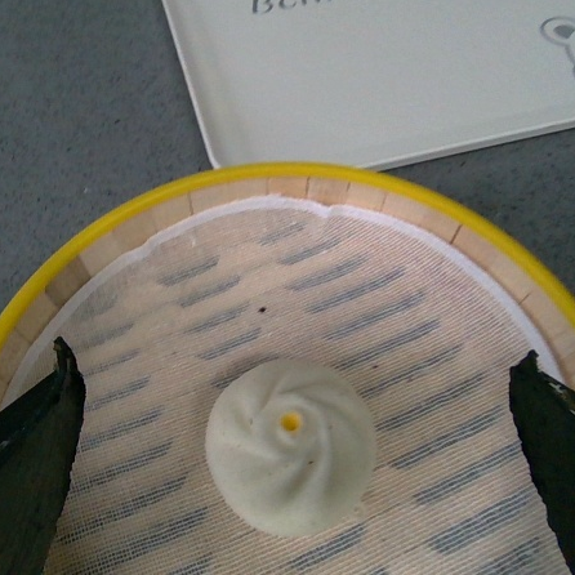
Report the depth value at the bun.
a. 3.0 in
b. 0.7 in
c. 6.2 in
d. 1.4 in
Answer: c. 6.2 in
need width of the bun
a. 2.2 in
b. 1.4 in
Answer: a. 2.2 in
